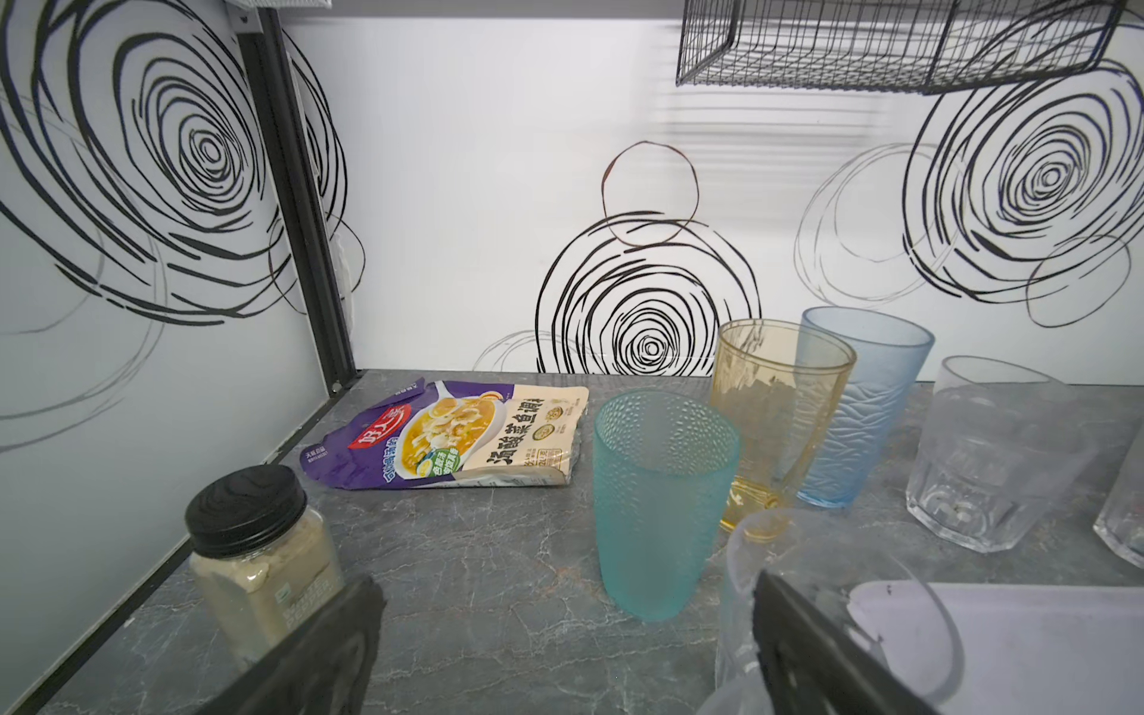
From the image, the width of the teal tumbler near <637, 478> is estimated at 6.9cm.
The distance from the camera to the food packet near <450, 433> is 37.3cm.
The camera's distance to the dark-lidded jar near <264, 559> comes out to 17.7cm.
